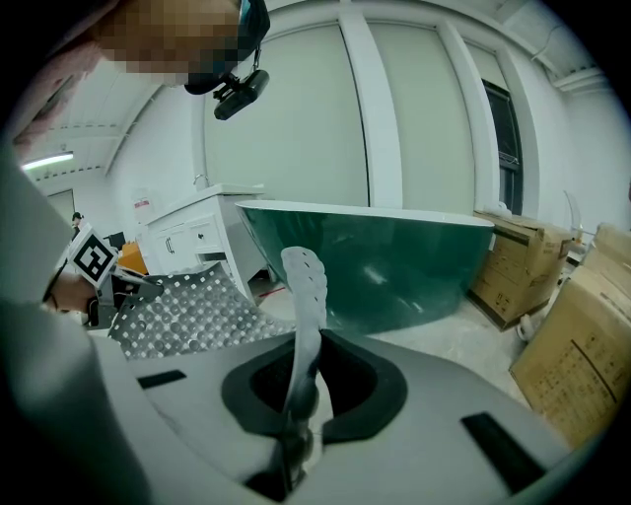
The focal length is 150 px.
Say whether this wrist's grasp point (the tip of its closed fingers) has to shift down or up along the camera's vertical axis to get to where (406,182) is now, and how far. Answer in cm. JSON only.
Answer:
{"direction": "up", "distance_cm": 55.4}

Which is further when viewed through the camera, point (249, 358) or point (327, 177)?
point (327, 177)

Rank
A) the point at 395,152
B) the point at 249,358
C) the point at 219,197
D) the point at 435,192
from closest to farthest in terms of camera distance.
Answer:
the point at 249,358
the point at 219,197
the point at 395,152
the point at 435,192

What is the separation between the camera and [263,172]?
1.16 m

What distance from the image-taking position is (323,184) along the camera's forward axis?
1.14 m

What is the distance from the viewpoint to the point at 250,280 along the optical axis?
1.07m

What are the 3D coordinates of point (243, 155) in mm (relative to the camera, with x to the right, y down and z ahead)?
(-676, -912, 1130)

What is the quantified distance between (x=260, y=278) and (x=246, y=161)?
1.05 m

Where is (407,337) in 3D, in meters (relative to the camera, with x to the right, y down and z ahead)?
(0.321, 0.293, 0.441)

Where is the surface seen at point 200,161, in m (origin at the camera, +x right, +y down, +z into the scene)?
(-1.188, -0.959, 1.141)

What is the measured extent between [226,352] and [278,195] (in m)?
1.32

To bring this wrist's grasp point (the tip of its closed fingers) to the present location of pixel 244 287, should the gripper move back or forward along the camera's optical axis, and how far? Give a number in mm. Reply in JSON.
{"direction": "forward", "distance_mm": 754}

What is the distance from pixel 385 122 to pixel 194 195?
4.177ft

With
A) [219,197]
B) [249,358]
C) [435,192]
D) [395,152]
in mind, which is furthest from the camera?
[435,192]

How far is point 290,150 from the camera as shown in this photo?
1.07m

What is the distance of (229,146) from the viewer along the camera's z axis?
43.81 inches

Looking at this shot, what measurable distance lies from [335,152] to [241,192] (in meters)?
0.78

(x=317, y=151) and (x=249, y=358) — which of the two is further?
(x=317, y=151)

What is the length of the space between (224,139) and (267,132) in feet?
1.59

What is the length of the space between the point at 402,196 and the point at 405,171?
0.594ft

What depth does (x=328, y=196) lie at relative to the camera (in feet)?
3.83

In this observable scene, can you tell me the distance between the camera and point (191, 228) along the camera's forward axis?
0.75 meters

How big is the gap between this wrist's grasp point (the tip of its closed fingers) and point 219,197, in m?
0.80

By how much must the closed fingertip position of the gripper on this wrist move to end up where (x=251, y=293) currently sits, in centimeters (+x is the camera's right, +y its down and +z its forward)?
(-41.7, 19.7, 80.2)

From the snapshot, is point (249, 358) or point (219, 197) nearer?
point (249, 358)

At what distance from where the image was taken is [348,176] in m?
1.08

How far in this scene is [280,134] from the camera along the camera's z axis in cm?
102.7
